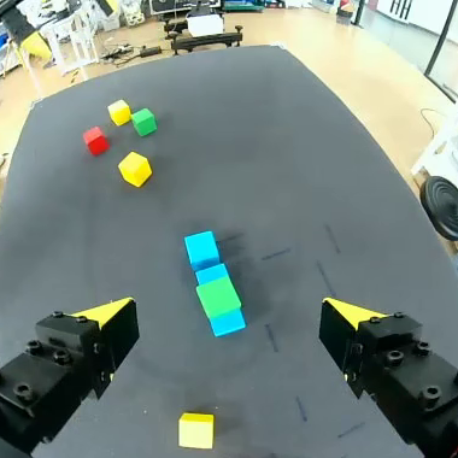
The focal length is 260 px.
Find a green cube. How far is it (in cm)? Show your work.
Pixel: (218, 297)
Edges: (202, 303), (236, 290)
Size in the image = √((236 − 202)² + (303 − 290)²) = 36 px
Real size ≈ 3.0 cm
Depth = focal length × real size / size in the image = 260 × 3.0 / 36 = 21.7 cm
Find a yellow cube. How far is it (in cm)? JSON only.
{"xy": [135, 168], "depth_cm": 30.9}
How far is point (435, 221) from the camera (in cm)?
80.3
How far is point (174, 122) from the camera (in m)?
0.398
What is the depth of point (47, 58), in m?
2.357
